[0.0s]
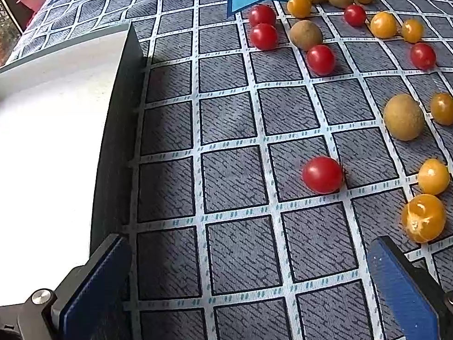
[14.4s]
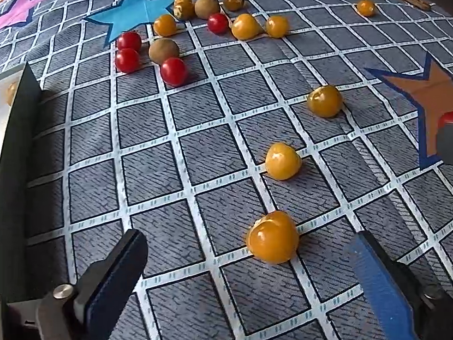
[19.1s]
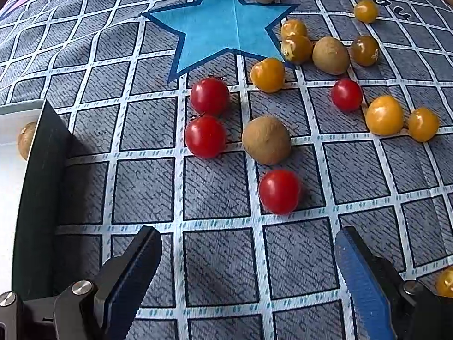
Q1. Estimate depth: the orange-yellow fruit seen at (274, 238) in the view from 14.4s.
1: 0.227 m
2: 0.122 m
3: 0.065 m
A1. 2

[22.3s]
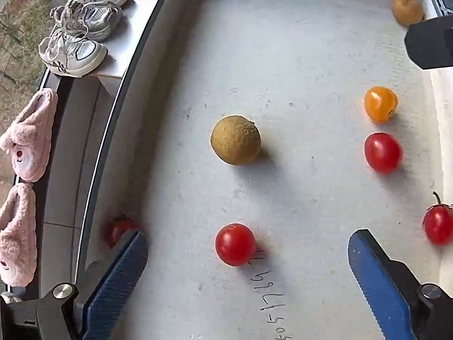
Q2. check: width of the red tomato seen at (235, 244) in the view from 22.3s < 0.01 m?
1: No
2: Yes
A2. 1

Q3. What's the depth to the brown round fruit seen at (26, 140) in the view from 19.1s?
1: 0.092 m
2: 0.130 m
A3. 2

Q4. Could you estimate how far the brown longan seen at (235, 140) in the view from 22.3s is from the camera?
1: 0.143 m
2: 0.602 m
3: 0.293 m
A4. 1

